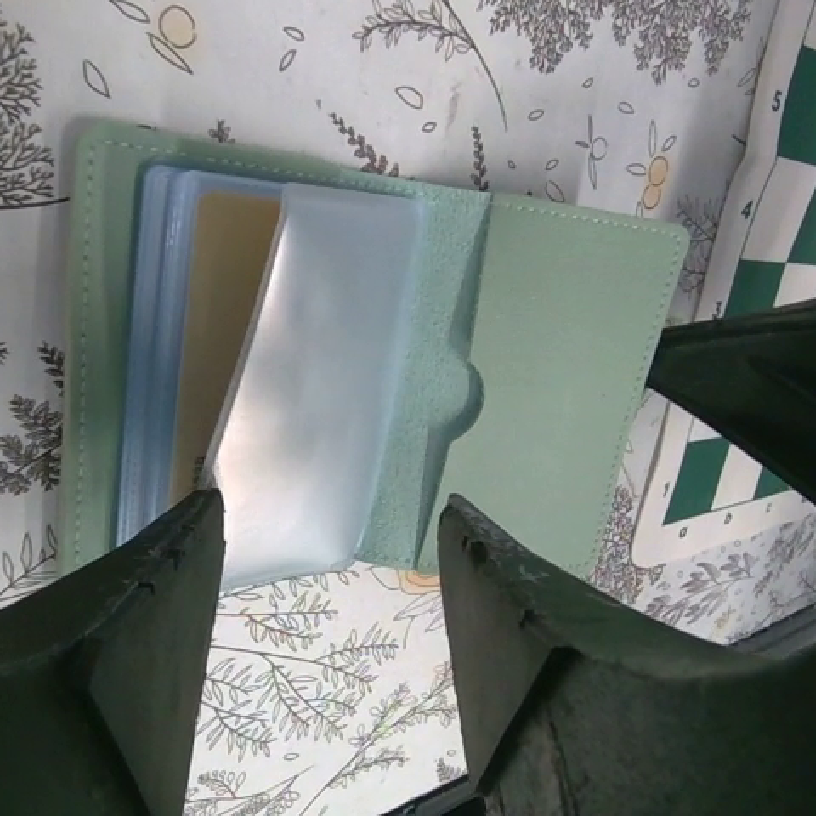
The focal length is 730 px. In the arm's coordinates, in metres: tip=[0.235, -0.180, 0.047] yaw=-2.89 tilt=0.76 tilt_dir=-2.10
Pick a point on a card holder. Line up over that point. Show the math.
Card holder: at (541, 279)
Where the gripper would land: (269, 467)
Gap right in the image ~ 0.073 m
Gap up in the image ~ 0.037 m
Image right, in the arm's axes = (cos(yaw), sin(yaw)) = (cos(-2.89), sin(-2.89)) = (-0.969, -0.249)
Image up, in the arm's axes = (-sin(yaw), cos(yaw)) = (0.249, -0.969)
Move = gap right * image right + gap up * image up = 0.073 * (-0.969, -0.249) + 0.037 * (0.249, -0.969) = (-0.062, -0.054) m
Target = tip + move = (0.235, -0.180) + (-0.062, -0.054) = (0.173, -0.234) m
Distance to move = sqrt((-0.062)**2 + (-0.054)**2) = 0.082 m
Already lined up (within 0.02 m)? 0.082 >= 0.02, so no
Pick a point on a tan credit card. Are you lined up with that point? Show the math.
Tan credit card: at (235, 230)
Where the gripper would land: (269, 467)
Gap right in the image ~ -0.003 m
Gap up in the image ~ 0.052 m
Image right, in the arm's axes = (cos(yaw), sin(yaw)) = (cos(-2.89), sin(-2.89)) = (-0.969, -0.249)
Image up, in the arm's axes = (-sin(yaw), cos(yaw)) = (0.249, -0.969)
Move = gap right * image right + gap up * image up = -0.003 * (-0.969, -0.249) + 0.052 * (0.249, -0.969) = (0.016, -0.050) m
Target = tip + move = (0.235, -0.180) + (0.016, -0.050) = (0.251, -0.230) m
Distance to move = sqrt(0.016**2 + (-0.050)**2) = 0.052 m
Lined up (within 0.02 m)? 0.052 >= 0.02, so no
